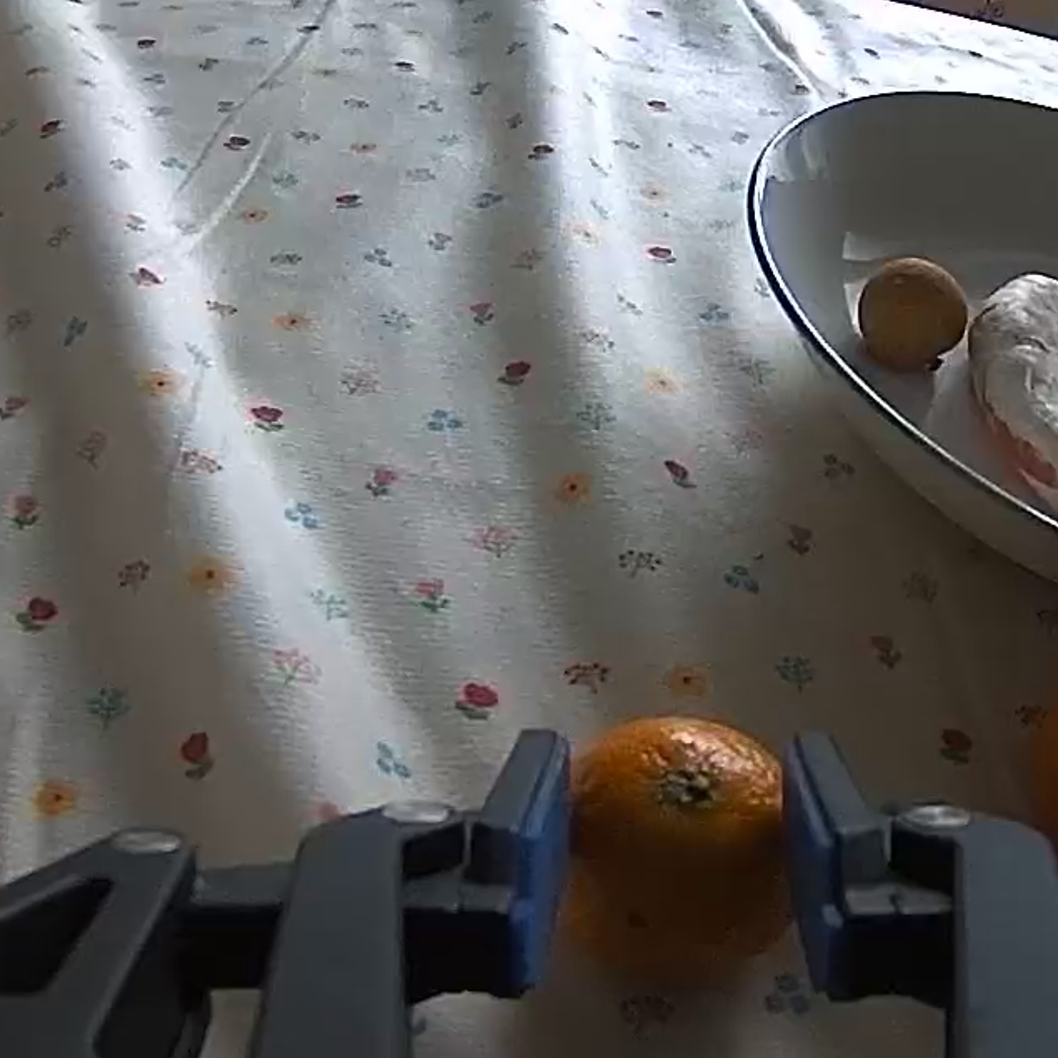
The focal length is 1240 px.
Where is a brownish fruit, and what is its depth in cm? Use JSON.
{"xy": [907, 307], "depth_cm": 28.9}
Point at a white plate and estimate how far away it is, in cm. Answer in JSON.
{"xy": [990, 185], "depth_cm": 34.8}
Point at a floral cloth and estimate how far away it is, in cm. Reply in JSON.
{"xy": [194, 374], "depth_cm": 24.2}
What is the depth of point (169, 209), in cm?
29.3
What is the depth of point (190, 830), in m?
0.178
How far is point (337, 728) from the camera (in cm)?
19.2
